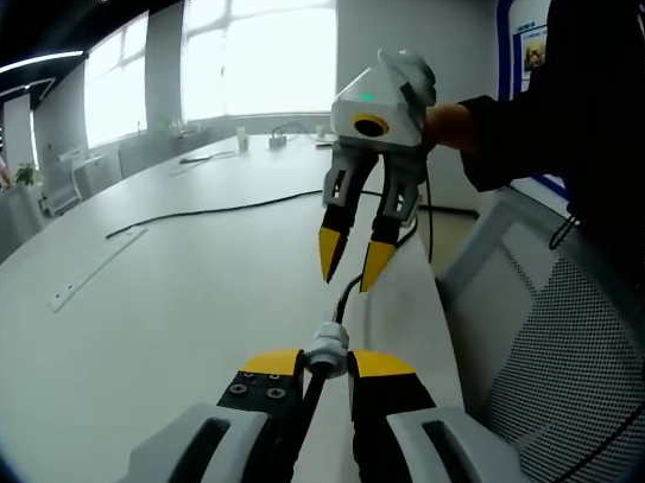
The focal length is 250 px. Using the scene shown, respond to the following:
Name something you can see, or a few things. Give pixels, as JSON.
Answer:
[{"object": "white cable gland", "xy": [326, 347]}]

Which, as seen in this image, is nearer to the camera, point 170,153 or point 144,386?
point 144,386

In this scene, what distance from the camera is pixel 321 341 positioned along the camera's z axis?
0.394 ft

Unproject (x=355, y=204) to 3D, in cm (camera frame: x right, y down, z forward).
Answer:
(3.1, -3.4, 22.8)

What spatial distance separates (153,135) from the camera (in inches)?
86.93

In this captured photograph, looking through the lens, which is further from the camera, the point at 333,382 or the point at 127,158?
the point at 127,158

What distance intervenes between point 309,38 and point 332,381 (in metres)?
2.632

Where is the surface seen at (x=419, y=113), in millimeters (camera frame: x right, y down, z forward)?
(75, -99, 165)

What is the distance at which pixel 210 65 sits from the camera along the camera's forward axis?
2053mm

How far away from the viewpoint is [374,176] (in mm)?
792

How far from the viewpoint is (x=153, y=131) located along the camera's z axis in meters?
2.438

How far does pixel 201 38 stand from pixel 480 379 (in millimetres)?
3333

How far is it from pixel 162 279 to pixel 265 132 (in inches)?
93.11

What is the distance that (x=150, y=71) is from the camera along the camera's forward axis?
2.050 m

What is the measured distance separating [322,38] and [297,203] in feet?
7.253

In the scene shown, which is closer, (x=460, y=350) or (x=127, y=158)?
(x=460, y=350)

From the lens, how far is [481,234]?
0.931 ft

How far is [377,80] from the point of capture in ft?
0.511
